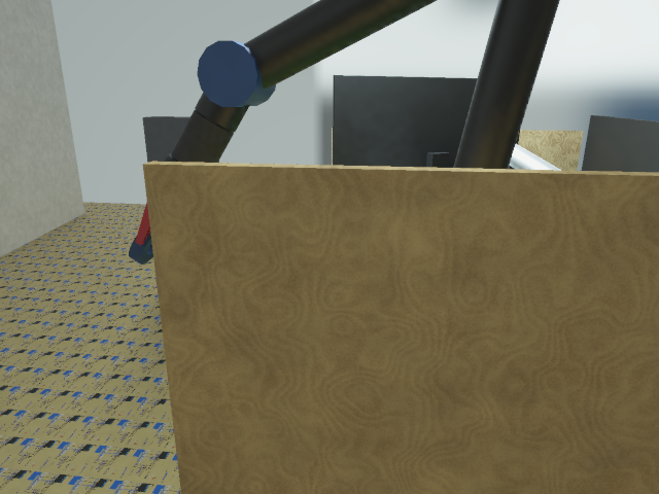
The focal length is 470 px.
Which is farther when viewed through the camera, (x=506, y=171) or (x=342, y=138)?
(x=342, y=138)

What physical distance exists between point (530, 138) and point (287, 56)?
1444mm

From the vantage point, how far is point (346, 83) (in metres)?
1.094

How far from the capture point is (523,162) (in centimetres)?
103.0

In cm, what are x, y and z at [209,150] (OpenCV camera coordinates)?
(-16.7, -13.4, 65.6)

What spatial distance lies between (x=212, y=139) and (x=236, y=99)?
67 mm

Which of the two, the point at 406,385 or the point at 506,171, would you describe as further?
the point at 406,385

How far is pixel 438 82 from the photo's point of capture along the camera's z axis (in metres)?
1.202

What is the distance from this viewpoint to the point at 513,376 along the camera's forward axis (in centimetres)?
46.0

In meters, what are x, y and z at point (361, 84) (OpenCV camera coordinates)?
(0.077, -0.383, 1.111)

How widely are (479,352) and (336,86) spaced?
0.796 meters

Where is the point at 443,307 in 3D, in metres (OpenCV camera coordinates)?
(0.108, 0.057, 0.447)

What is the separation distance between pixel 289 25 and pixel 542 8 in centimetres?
29.2

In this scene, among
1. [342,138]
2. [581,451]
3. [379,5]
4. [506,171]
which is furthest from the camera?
[342,138]

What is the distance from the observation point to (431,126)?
1231mm

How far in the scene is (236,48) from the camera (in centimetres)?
60.3

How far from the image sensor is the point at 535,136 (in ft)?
5.828

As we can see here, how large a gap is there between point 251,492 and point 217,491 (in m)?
0.041

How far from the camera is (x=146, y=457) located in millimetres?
1851

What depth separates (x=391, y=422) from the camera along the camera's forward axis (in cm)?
49.4

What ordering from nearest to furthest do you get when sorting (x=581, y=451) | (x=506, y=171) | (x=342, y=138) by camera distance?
(x=506, y=171) → (x=581, y=451) → (x=342, y=138)

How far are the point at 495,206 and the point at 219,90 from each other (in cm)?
39.8

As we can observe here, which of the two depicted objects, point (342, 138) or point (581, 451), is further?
point (342, 138)
